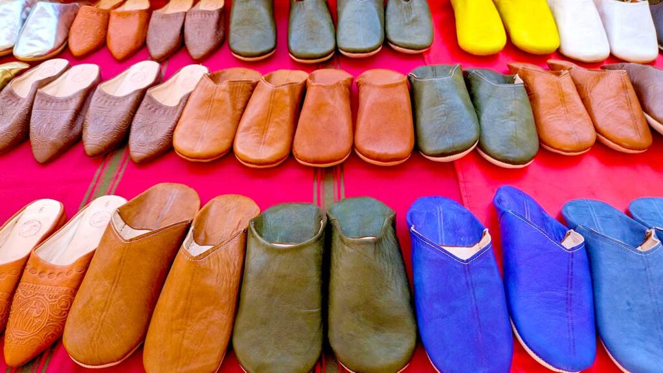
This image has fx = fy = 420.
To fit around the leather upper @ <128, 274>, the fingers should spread 8.7 centimetres.
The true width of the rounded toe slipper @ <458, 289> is 10.1 centimetres.
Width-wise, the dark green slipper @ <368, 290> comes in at 9.1 centimetres.
